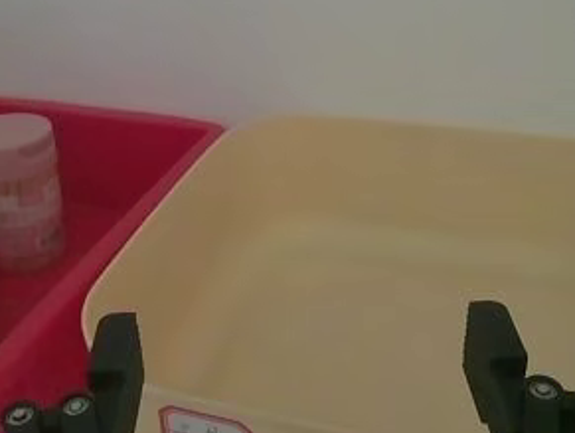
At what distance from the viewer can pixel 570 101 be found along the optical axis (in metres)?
0.422

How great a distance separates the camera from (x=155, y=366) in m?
0.362

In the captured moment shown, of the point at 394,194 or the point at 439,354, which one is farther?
the point at 394,194

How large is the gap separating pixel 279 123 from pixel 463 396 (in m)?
0.186

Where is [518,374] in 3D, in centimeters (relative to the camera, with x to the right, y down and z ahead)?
(4.7, 3.2, 16.1)

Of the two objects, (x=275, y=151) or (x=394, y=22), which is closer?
(x=394, y=22)

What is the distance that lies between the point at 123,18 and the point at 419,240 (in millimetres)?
225

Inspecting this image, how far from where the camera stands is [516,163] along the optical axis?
17.32 inches

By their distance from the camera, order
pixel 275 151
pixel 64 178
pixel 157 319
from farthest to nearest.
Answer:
pixel 64 178 > pixel 275 151 > pixel 157 319

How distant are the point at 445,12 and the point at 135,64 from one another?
193 millimetres

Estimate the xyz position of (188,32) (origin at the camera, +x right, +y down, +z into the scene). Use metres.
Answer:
(-0.060, -0.112, 0.463)

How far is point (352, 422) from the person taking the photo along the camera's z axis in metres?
0.358

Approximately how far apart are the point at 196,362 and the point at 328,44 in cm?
19.3

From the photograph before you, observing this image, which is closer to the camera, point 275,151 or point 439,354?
point 439,354

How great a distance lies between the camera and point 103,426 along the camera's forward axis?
0.486 feet

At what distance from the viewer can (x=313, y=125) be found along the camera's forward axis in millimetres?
459

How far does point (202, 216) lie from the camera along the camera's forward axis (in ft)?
1.341

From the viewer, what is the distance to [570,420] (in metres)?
0.150

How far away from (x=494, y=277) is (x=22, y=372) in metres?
0.271

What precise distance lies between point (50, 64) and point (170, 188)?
0.170 metres

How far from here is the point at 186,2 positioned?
45.5cm

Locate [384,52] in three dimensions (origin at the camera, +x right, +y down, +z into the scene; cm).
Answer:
(5.5, -9.4, 43.9)

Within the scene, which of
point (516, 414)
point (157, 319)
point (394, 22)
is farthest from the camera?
point (394, 22)
